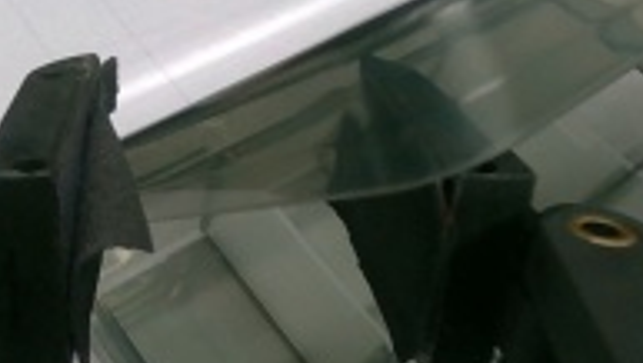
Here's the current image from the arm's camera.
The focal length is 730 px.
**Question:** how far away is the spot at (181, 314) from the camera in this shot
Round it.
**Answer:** 8 inches

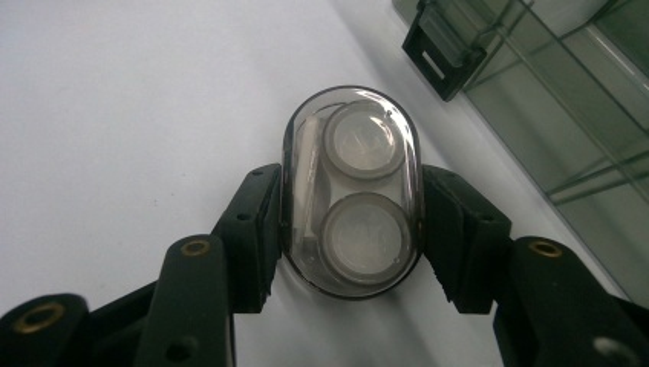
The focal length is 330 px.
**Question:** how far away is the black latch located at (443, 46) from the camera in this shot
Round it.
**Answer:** 4 inches

